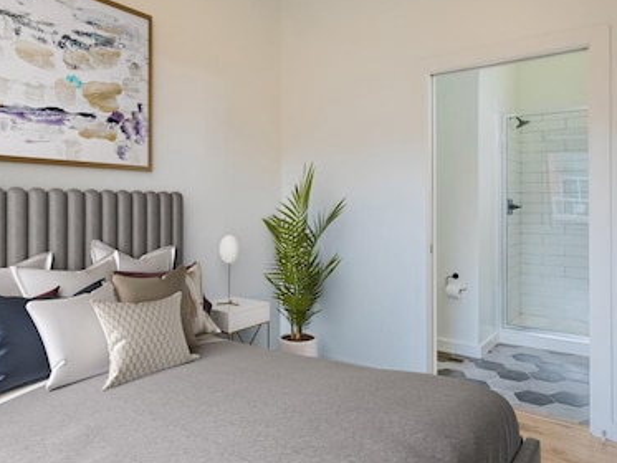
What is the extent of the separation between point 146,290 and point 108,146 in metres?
1.03

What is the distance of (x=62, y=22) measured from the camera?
256cm

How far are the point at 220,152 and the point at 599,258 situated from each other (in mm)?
2488

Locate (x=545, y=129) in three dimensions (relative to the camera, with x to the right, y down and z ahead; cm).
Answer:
(226, -97, 454)

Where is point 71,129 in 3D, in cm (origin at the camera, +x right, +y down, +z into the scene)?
(-125, -54, 262)

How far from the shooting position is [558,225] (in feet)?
14.8

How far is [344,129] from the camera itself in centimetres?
367

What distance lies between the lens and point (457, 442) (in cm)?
137

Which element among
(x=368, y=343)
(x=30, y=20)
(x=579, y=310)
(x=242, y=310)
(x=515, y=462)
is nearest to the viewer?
(x=515, y=462)

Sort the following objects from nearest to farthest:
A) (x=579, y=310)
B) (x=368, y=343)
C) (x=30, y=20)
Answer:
(x=30, y=20)
(x=368, y=343)
(x=579, y=310)

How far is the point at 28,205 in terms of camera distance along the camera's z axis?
2.36 meters

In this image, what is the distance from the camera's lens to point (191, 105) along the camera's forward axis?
3274 millimetres

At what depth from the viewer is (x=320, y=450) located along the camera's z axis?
128 centimetres

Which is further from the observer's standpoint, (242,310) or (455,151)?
(455,151)

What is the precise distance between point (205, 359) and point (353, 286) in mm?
1730

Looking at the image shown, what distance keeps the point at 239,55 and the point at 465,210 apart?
224cm

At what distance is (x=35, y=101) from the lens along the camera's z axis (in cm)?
247

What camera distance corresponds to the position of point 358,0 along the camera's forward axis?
356cm

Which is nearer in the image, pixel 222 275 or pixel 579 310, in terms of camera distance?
pixel 222 275

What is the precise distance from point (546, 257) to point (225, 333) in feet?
10.7

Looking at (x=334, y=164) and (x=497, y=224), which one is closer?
(x=334, y=164)

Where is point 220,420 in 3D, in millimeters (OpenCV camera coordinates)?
(-260, 565, 1481)

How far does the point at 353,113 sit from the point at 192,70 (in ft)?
3.86
